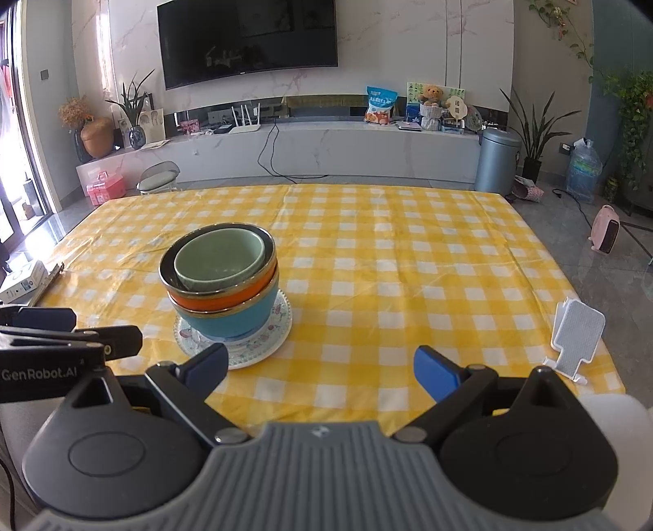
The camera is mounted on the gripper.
Behind point (505, 369), at a greater camera distance, sits point (470, 156), by one thousand three hundred twenty-nine millimetres.
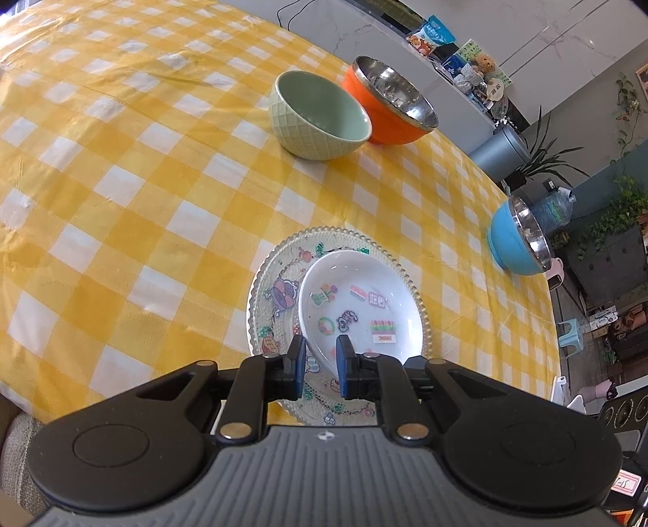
Behind point (281, 381), at a greater camera distance, sits point (117, 322), by forty-two millimetres.
